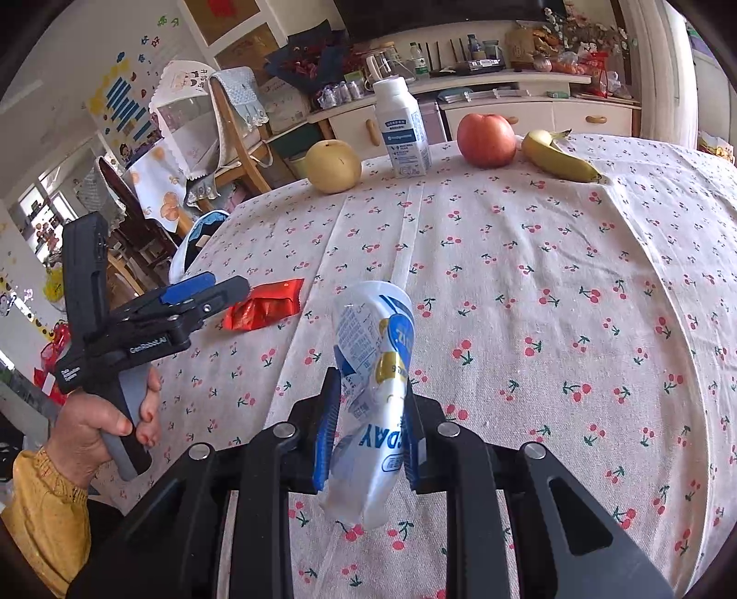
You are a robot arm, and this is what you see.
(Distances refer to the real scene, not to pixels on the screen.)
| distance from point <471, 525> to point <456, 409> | 111mm. |
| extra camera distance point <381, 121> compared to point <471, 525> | 253mm. |
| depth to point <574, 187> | 220mm. |
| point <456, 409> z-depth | 150mm. |
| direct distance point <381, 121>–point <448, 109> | 1054mm. |
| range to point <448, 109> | 1038mm. |
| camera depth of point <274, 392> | 198mm. |
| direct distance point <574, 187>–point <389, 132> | 225mm. |
